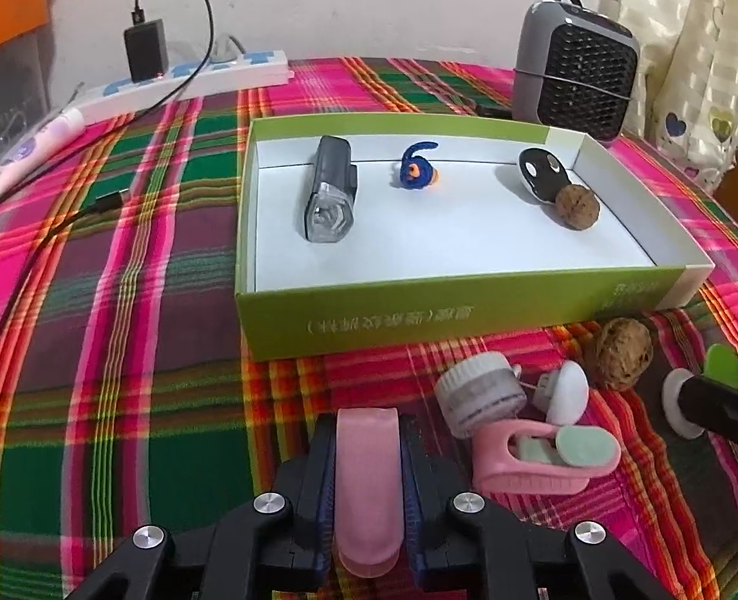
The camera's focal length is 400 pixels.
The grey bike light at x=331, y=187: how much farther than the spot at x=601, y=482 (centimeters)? 5.6 cm
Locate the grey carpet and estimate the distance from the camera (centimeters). grey carpet not found
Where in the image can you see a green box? x=431, y=313
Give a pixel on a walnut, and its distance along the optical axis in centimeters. x=577, y=205, 20.1 cm
